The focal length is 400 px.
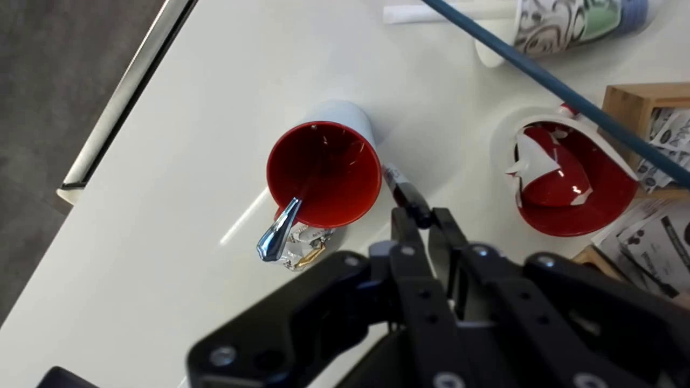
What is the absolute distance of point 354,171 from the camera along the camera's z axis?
0.38 m

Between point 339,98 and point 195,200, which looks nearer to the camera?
point 339,98

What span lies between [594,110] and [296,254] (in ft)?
1.00

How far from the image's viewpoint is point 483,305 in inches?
4.19

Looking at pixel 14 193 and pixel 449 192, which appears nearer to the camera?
pixel 449 192

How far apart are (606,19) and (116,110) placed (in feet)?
1.63

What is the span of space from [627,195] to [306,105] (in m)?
0.28

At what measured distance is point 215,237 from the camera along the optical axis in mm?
471

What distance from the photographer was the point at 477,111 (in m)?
0.38

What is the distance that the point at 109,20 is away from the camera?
129.1 centimetres

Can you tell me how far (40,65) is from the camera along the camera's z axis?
4.491 feet

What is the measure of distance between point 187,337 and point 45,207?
148.1 cm

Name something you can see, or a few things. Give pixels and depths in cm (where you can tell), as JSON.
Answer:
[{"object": "slim pen", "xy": [406, 194]}, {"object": "shiny metal spoon", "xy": [277, 231], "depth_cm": 30.5}]

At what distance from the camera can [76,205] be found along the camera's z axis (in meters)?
0.47

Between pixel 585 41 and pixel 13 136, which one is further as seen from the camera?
pixel 13 136

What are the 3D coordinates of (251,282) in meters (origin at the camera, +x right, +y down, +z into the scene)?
(-0.121, 0.109, 0.496)

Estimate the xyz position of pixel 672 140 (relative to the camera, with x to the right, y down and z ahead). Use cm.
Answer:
(26.3, -4.4, 32.1)

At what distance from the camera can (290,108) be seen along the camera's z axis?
0.40m
